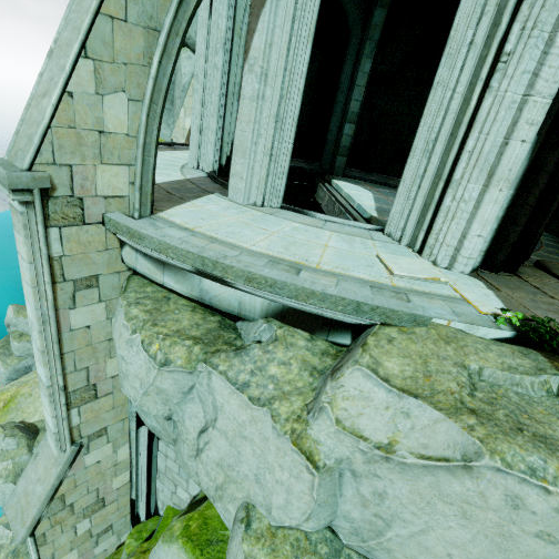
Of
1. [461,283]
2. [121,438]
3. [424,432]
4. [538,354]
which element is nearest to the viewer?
[424,432]

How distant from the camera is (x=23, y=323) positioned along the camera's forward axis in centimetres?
1999

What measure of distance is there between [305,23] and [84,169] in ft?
14.7

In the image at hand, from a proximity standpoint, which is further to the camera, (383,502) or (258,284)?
(258,284)

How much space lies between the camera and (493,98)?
512cm

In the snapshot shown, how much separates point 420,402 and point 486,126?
4152 millimetres

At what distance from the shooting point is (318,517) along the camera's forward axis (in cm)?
327

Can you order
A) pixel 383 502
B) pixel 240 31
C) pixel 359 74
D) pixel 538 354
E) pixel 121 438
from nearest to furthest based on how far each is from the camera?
pixel 383 502 < pixel 538 354 < pixel 121 438 < pixel 240 31 < pixel 359 74

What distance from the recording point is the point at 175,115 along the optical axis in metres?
15.7

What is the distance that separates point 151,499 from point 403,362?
7.94 m

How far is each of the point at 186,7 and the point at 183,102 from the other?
436 inches

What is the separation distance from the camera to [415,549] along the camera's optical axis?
294cm

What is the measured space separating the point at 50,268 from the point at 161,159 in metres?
7.16

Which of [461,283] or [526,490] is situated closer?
[526,490]

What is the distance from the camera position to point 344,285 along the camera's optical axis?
4440 mm

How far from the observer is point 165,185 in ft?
25.2

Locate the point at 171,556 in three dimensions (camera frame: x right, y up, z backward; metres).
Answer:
(-1.76, -4.52, -5.42)

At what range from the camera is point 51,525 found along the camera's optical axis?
21.3 feet

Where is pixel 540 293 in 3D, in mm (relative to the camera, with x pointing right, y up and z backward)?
(3827, -226, -5525)

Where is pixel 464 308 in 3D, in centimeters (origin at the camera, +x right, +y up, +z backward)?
(222, -37, -447)

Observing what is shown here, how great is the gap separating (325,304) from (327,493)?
1850 millimetres

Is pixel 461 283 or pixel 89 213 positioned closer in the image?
pixel 89 213

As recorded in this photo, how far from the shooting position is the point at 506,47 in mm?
4933
